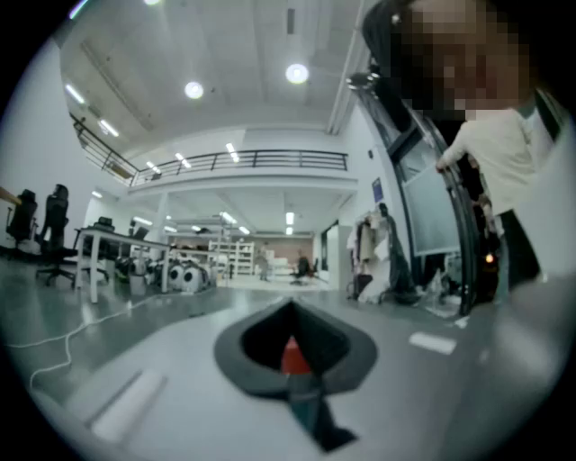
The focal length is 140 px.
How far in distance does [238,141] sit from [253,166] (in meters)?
1.263

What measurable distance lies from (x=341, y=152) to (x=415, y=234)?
2.814 metres

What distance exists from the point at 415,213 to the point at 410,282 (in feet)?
3.551

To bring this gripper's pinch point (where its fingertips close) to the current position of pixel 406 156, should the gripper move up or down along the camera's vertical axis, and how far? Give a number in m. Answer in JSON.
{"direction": "up", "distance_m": 1.452}

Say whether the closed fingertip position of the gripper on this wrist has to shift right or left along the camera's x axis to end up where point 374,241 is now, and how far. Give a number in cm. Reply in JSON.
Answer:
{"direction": "right", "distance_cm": 154.1}

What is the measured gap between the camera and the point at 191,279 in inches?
74.83

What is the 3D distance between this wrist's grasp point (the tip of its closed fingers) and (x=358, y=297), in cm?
229.7

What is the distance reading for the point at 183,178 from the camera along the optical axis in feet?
9.247

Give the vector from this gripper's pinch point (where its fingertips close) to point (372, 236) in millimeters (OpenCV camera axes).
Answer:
(1499, 31, 2136)

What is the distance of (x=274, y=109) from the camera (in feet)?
9.624

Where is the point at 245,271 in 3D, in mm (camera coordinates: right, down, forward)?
(-2095, 1887, 6105)

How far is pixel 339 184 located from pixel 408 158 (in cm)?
148.7

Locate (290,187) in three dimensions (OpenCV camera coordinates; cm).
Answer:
(1.7, -99.0, 295.3)

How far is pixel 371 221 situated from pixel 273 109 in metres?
3.750

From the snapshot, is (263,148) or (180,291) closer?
(180,291)

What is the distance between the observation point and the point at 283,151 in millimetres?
3218

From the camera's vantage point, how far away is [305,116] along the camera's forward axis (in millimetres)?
3141

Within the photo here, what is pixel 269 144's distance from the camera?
3.330 meters

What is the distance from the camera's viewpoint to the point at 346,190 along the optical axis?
292.1 cm

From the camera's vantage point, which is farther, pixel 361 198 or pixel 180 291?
pixel 361 198

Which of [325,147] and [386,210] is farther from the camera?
[325,147]

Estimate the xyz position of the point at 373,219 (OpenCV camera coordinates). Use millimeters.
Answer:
(1448, -217, 2126)

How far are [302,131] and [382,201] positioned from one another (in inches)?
125.04

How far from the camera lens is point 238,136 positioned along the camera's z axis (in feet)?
11.463

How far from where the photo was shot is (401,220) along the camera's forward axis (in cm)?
177.0
